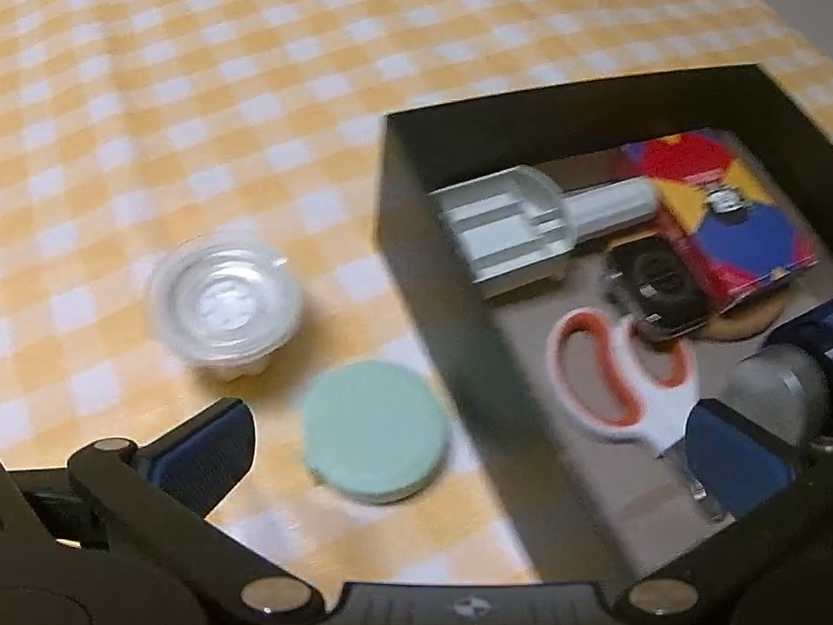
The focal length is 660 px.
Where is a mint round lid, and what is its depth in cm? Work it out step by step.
Pixel: (375, 431)
Endpoints: (302, 437), (452, 427)
Apparent size = √((452 - 302)² + (437 - 427)²) = 150 px
True size ≈ 5.1 cm
Distance = focal length · true size / apparent size = 660 · 5.1 / 150 = 22.4 cm
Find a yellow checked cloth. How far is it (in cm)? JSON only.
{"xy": [208, 33], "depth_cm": 35.3}
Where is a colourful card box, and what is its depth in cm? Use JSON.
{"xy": [725, 217], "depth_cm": 28.2}
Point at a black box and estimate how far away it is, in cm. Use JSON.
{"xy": [437, 270], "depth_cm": 21.5}
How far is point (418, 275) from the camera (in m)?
0.235
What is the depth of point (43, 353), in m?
0.219
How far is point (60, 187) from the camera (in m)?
0.270
